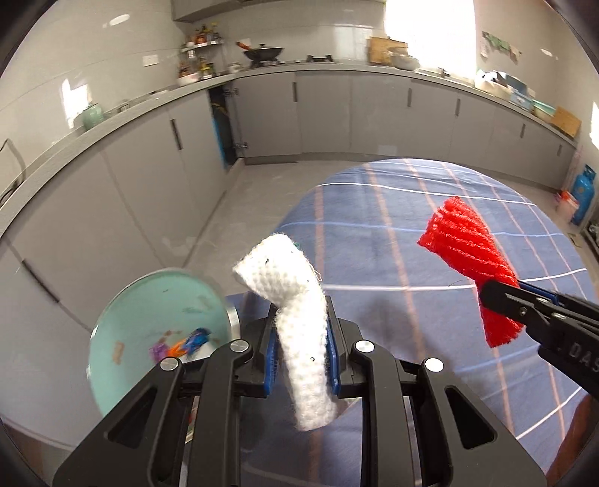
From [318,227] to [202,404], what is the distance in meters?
0.241

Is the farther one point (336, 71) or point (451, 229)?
point (336, 71)

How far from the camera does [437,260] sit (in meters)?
0.236

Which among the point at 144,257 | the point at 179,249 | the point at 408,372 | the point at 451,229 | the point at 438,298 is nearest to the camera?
the point at 408,372

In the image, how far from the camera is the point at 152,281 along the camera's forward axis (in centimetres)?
26.7

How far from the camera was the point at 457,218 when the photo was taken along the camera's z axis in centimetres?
12.1

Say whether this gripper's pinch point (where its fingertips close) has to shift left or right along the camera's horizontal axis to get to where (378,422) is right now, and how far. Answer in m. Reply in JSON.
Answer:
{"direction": "right", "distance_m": 0.021}

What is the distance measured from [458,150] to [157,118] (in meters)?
2.049

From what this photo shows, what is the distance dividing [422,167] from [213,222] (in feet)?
3.704

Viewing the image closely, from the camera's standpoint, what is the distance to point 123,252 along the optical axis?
0.584 m

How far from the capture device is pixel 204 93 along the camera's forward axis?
95.3 cm

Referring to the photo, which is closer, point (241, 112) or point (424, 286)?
point (424, 286)

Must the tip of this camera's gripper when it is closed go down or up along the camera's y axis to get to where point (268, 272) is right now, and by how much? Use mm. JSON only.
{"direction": "up", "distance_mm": 23}

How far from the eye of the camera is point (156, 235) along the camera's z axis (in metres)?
0.759

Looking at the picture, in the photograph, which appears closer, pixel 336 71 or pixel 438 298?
pixel 438 298

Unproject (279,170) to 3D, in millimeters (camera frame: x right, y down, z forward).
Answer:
(-150, -567, 1667)

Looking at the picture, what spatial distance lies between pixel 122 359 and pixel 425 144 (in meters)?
2.015

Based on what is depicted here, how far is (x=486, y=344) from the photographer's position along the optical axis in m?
0.156

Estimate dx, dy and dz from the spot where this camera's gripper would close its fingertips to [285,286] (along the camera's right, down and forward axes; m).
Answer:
(-0.006, -0.017, -0.031)

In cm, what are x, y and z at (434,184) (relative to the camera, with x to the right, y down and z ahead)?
(23.6, -10.9, 34.6)

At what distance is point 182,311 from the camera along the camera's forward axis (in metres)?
0.311

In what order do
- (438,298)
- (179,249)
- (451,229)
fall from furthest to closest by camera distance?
1. (179,249)
2. (438,298)
3. (451,229)

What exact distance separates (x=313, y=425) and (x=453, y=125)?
2.001m

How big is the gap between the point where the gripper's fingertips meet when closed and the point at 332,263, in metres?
0.112

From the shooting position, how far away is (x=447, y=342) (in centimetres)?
16.6

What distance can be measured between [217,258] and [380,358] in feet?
3.608

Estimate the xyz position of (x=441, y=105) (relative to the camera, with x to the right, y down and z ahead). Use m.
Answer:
(1.041, -1.038, 1.231)
